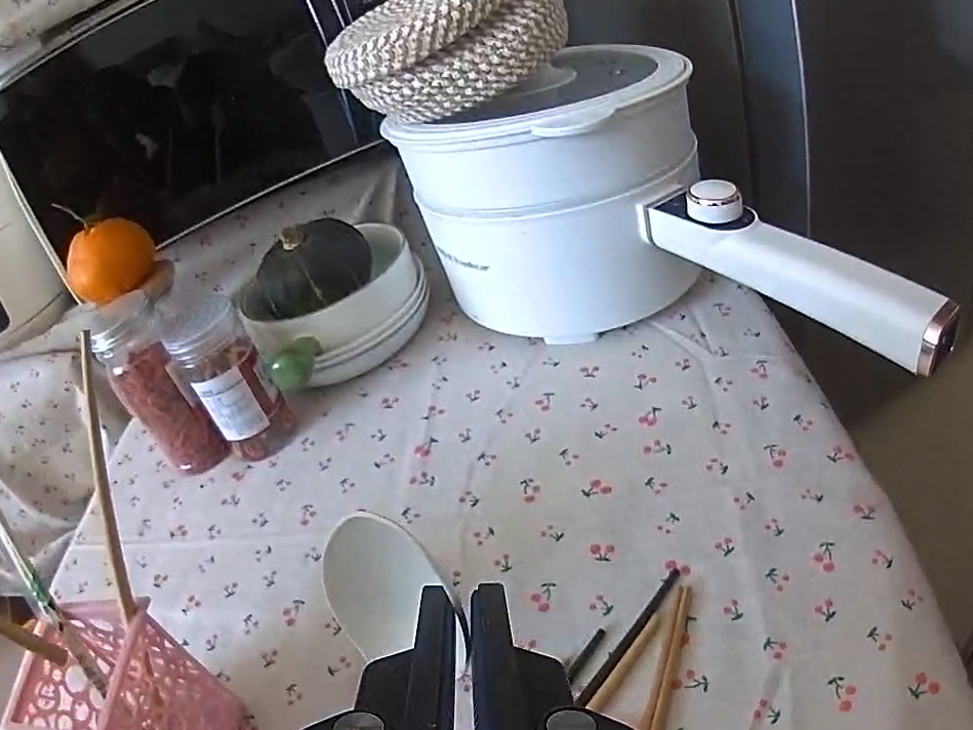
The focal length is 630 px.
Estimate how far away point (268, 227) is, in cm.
63.5
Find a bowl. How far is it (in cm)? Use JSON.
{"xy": [372, 307], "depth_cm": 46.3}
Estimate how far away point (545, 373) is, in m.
0.449
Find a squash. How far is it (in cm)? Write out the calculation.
Position in the image: (316, 265)
Opposite edges: (254, 282), (371, 250)
Size in the image = √((371 - 254)² + (282 - 250)²) = 121 px
Real size ≈ 9.9 cm
Distance from the camera = focal length · real size / size in the image = 630 · 9.9 / 121 = 51.5 cm
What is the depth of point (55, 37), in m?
0.401
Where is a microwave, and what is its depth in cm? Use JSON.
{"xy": [185, 97], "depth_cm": 49.7}
